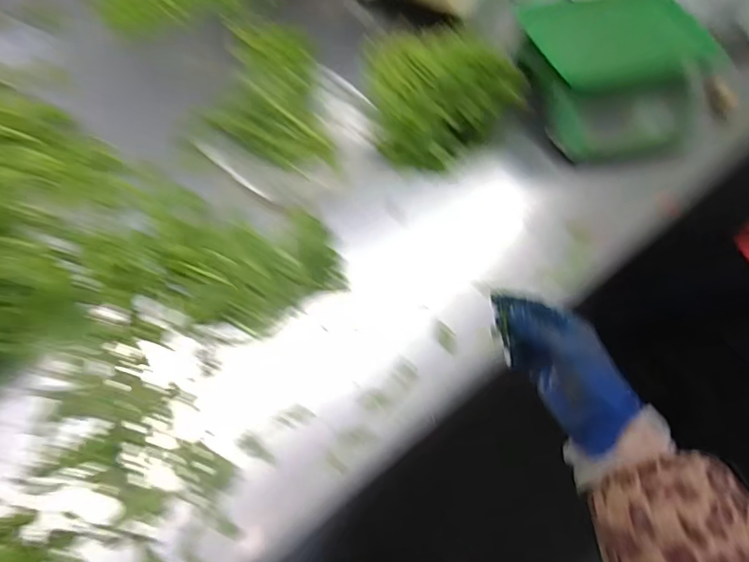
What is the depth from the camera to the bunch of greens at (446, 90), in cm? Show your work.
Edge pixels: (368, 88), (527, 88)
Real size parallel to the image plane ≈ 24.8 cm
Size in the image = 527 - 368 = 159 px
Focal length ≈ 460 px
Distance = focal length · real size / size in the image = 460 · 24.8 / 159 = 71.7 cm
